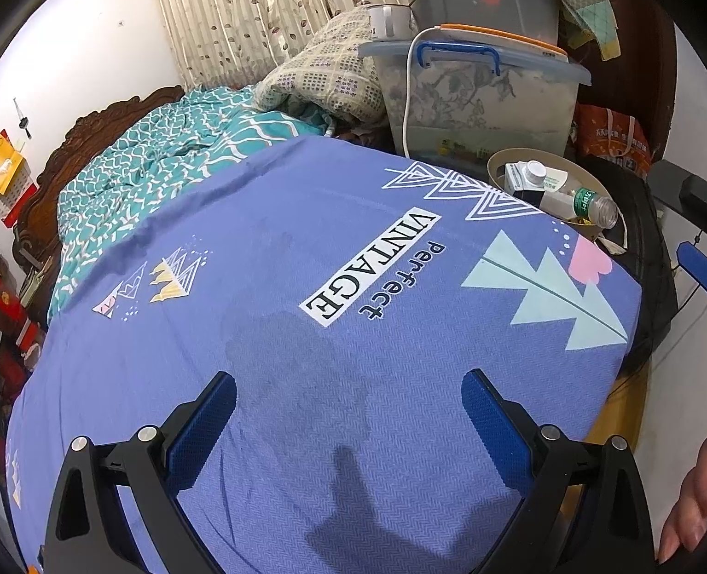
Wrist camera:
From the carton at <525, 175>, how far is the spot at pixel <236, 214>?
40.5 centimetres.

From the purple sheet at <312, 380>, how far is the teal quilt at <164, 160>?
118.2 centimetres.

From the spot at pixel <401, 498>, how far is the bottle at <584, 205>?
36.9 centimetres.

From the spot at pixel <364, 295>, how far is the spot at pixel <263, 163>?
38.3 centimetres.

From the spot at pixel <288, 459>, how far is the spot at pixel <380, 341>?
10.9 centimetres.

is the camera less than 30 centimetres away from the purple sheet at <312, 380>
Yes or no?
Yes.

